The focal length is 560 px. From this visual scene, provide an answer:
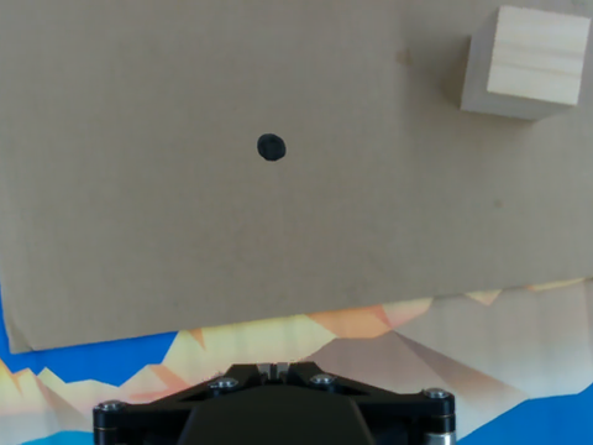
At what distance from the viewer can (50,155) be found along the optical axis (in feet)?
1.432

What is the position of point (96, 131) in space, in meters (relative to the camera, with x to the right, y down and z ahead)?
(-0.157, -0.071, 0.436)

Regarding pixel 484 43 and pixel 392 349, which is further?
pixel 392 349

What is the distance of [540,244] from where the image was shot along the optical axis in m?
0.441

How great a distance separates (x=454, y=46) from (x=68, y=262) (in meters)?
0.345

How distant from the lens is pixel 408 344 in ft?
1.456

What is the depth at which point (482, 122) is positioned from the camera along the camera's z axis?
439mm

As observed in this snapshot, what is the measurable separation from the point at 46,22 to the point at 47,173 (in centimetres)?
11.8

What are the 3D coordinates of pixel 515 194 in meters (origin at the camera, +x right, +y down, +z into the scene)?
(0.170, -0.021, 0.440)

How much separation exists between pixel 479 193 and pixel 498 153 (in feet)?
0.110

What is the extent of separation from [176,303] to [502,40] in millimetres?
302

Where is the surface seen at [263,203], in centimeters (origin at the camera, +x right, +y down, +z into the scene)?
(-2.6, -1.5, 43.8)

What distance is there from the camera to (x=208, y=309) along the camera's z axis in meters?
0.439

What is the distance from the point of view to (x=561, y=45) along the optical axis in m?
0.377

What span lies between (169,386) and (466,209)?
27.3 centimetres

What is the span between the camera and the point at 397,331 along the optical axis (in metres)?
0.444

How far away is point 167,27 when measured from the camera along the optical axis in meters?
0.437

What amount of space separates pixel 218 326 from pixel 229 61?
0.210 m

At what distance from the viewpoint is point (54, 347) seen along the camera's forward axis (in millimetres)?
440
